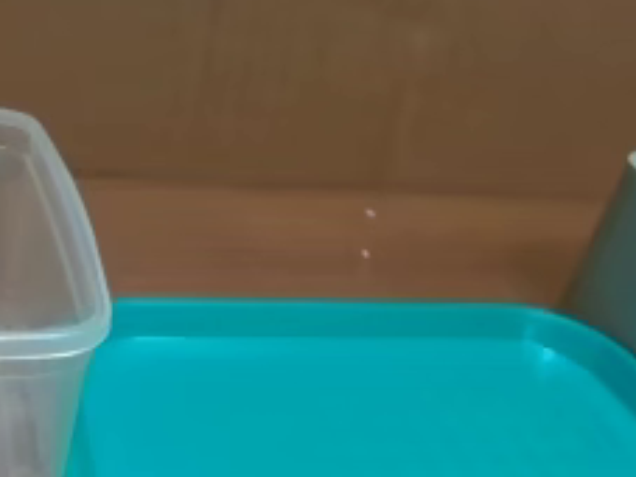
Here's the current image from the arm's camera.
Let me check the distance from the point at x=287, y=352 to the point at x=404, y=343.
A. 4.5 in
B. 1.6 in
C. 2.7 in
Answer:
C.
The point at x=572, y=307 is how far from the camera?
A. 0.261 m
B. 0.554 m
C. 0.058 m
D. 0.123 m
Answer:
B.
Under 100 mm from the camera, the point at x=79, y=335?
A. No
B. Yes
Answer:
A.
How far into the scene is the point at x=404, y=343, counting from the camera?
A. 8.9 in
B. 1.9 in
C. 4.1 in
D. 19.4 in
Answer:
D.
